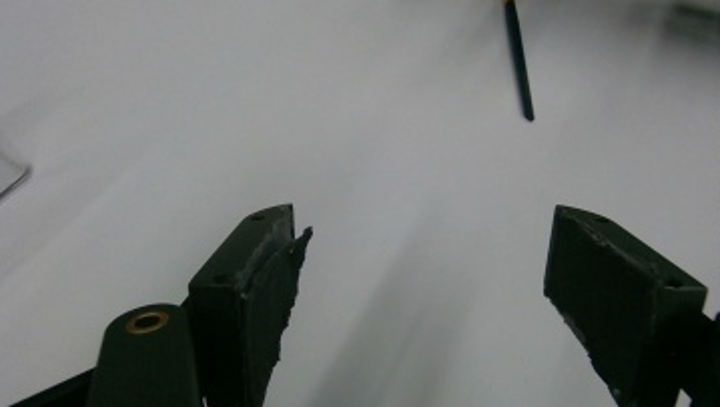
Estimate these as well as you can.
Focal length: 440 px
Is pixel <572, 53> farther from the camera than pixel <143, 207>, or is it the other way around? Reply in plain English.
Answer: Pixel <572, 53> is further away.
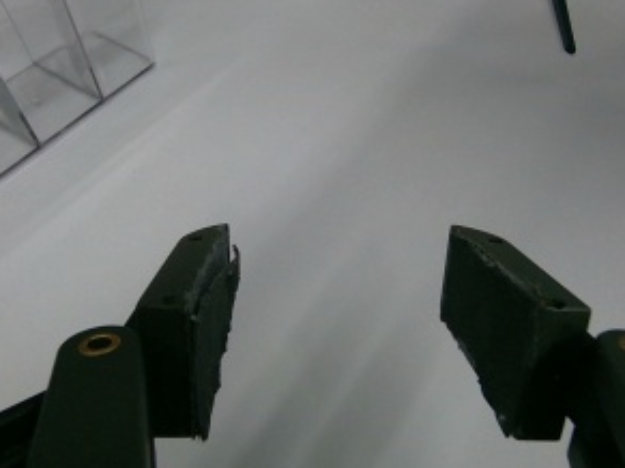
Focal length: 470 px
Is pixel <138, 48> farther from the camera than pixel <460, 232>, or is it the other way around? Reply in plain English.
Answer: Pixel <138, 48> is further away.
